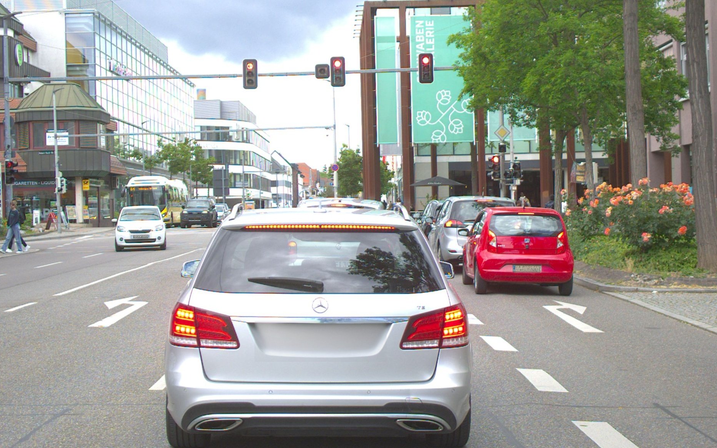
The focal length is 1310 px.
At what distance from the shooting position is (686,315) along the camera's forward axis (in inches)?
711

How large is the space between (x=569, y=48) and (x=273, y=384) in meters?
27.4

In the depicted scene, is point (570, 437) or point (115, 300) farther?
point (115, 300)

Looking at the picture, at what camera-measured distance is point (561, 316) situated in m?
17.8

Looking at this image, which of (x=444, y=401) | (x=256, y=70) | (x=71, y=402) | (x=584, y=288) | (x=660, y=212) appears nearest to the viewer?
(x=444, y=401)

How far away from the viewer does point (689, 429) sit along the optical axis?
896cm

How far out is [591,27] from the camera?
33.3 metres

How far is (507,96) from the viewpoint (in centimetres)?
3671

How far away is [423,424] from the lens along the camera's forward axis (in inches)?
274

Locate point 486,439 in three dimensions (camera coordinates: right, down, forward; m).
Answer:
(0.83, 1.38, 8.50)

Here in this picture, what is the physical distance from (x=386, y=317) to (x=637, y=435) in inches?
98.0

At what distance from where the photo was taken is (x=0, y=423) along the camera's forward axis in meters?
9.06

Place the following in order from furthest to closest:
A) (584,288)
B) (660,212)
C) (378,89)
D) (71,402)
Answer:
(378,89) > (660,212) > (584,288) > (71,402)

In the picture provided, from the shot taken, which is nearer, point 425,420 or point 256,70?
point 425,420

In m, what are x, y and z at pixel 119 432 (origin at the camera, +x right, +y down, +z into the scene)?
(-1.57, 1.36, 8.61)

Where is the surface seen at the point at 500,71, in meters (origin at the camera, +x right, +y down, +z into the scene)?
(3.94, -4.19, 36.41)

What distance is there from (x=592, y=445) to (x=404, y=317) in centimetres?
187

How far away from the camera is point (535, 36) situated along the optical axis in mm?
33455

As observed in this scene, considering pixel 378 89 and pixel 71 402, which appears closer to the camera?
pixel 71 402

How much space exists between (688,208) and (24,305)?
13.1m

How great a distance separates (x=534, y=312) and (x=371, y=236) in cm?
1129

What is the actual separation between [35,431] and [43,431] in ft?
0.44

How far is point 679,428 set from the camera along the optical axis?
8.91m
